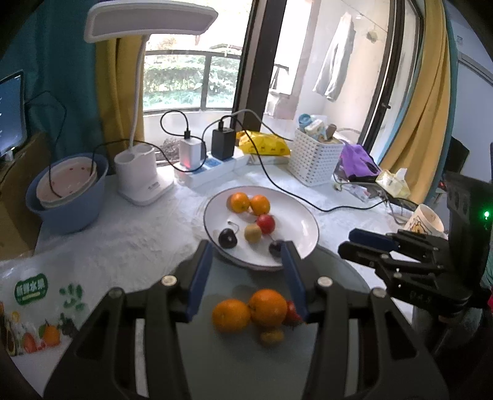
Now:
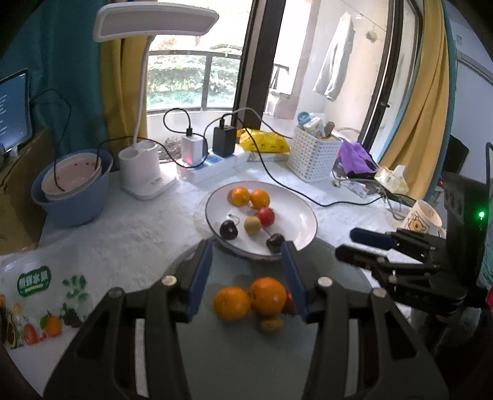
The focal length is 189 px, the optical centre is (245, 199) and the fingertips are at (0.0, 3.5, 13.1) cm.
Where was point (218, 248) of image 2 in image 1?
[217, 258]
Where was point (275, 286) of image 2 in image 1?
[276, 299]
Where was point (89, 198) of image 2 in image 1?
[84, 203]
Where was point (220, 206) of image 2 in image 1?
[219, 213]
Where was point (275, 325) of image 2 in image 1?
[276, 338]
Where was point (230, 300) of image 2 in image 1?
[229, 313]
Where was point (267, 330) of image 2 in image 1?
[268, 343]
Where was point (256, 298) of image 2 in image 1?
[257, 311]
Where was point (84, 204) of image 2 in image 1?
[80, 210]
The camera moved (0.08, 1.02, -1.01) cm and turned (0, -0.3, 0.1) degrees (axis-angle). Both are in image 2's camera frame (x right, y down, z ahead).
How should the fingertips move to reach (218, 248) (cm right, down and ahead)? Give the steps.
Match in image 1: (217, 258)
Lens distortion: small
With the camera's turn undone = (217, 258) rotated by (0, 0.3, -0.1) degrees = (218, 258)
Disparity in y = 258 − 248 = 10 px
Pixels from centre = 258 − 199 = 59 px
Depth = (focal length × move down − pixels from centre × move ahead) / disparity = (189 × 1.02 − 59 × (-1.01)) / 10 = (192.78 − (-59.59)) / 10 = 252.37 / 10 = 25.2 cm
Right of the camera ≈ -3.7 cm
Down from the camera ≈ 6.8 cm
Offset = (right, down, depth) − fingertips = (-3.7, 6.8, 25.2) − (0.0, 3.5, 13.1) = (-3.7, 3.3, 12.1) cm
Between the fingers? no
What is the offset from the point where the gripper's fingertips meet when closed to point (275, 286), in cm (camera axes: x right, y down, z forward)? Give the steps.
Match in image 1: (276, 299)
Lens distortion: too large to triangulate
Depth by eye ≈ 18.3 cm
Right of the camera ≈ 3.2 cm
Down from the camera ≈ 9.3 cm
Offset = (right, down, depth) − fingertips = (3.2, 9.3, 18.3) − (0.0, 3.5, 13.1) = (3.2, 5.8, 5.2) cm
Between the fingers? no
